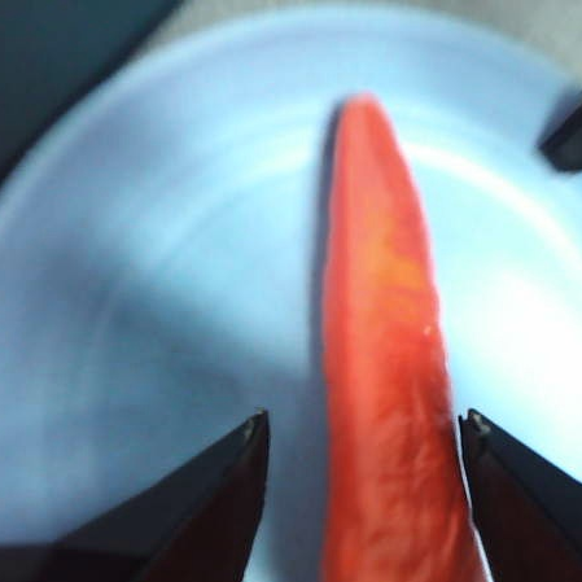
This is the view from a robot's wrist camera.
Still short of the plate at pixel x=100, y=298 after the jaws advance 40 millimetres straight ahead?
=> Nope.
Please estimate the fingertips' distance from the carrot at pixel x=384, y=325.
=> 32 millimetres.
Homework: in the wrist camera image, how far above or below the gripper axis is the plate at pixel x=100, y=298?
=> 23 millimetres up.
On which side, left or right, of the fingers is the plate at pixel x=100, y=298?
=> Left.
